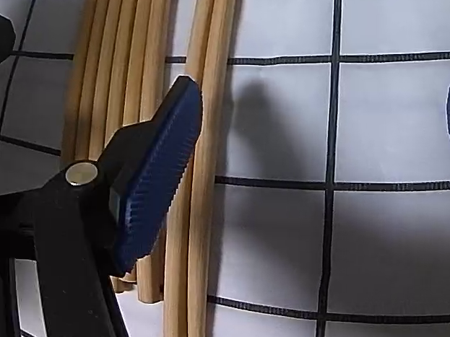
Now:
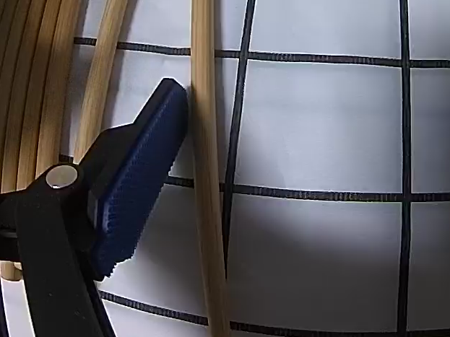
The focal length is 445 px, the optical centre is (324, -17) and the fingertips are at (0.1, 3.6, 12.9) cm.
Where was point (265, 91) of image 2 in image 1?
[360, 92]
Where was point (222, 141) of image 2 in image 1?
[319, 142]
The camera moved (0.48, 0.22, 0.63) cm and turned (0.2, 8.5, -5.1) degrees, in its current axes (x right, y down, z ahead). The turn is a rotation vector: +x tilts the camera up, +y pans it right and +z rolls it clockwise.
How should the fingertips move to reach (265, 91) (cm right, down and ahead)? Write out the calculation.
Same point in image 1: (360, 92)
Lens distortion: too large to triangulate
Estimated depth ≈ 12.1 cm
Right of the camera = (x − centre x) × depth / focal length = (265 − 324) × 12.1 / 445 = -1.6 cm
Down from the camera = (y − centre y) × depth / focal length = (91 − (-17)) × 12.1 / 445 = 2.9 cm
Offset = (right, down, depth) − fingertips = (-1.6, 2.9, 12.1) − (0.1, 3.6, 12.9) = (-1.7, -0.7, -0.8) cm
Would closing now pinch that exact spot? yes
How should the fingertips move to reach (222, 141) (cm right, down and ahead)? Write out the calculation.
Same point in image 1: (319, 142)
Lens distortion: too large to triangulate
Estimated depth ≈ 11.4 cm
Right of the camera ≈ -2.8 cm
Down from the camera ≈ 4.3 cm
Offset = (right, down, depth) − fingertips = (-2.8, 4.3, 11.4) − (0.1, 3.6, 12.9) = (-2.9, 0.7, -1.5) cm
Would closing now pinch that exact spot? maybe
